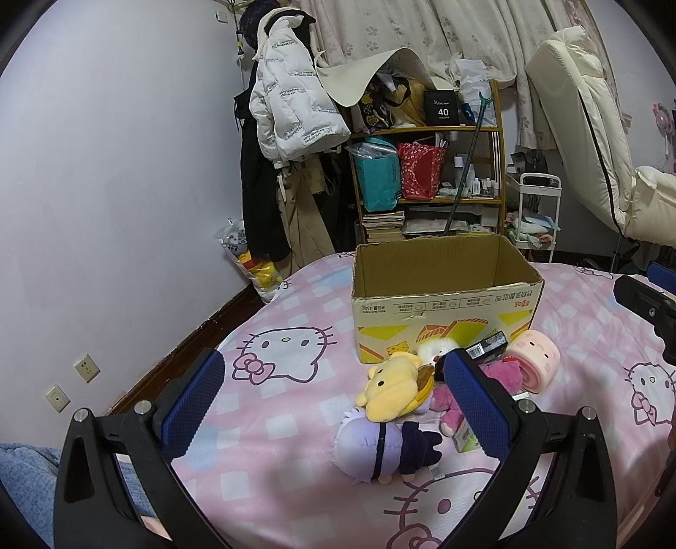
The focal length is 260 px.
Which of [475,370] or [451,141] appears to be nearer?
[475,370]

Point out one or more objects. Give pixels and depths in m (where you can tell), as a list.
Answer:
- pink Hello Kitty bedsheet (275, 444): 0.247 m
- cluttered shelf (427, 169): 1.008 m
- open cardboard box (444, 304): 0.271 m
- white fluffy toy (437, 351): 0.290 m
- yellow plush (393, 393): 0.229 m
- wall (106, 190)

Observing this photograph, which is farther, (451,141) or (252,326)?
(451,141)

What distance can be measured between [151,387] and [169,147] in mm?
1056

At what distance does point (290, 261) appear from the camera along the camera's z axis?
1.251 metres

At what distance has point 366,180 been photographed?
3.517 ft

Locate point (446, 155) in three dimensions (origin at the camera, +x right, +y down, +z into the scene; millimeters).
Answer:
(559, -595, 1116)

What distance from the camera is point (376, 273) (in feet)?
1.384

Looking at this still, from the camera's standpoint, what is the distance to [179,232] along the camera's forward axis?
0.994 meters

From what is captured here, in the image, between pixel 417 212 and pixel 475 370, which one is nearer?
pixel 475 370

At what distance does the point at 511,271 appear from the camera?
1.097ft

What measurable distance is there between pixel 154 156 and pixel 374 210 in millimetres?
1016

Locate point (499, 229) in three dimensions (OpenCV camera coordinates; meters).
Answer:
(0.765, -0.212, 1.025)

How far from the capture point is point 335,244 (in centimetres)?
128.4

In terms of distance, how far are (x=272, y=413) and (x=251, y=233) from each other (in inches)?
37.42

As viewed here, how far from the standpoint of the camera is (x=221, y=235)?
1.129 metres

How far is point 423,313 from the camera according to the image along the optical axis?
0.919 feet

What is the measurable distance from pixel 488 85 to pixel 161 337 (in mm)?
1784
